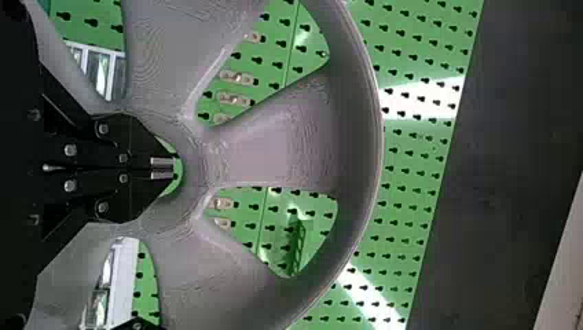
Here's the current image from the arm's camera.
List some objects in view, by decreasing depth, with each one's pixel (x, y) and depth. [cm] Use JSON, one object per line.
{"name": "small metal bracket", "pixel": [224, 223], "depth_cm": 72.9}
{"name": "small metal bracket", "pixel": [217, 204], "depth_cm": 71.9}
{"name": "small metal bracket", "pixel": [219, 117], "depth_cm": 69.0}
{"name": "small metal bracket", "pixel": [224, 98], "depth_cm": 68.7}
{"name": "small metal bracket", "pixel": [234, 77], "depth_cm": 68.5}
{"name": "small metal bracket", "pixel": [253, 37], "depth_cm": 68.2}

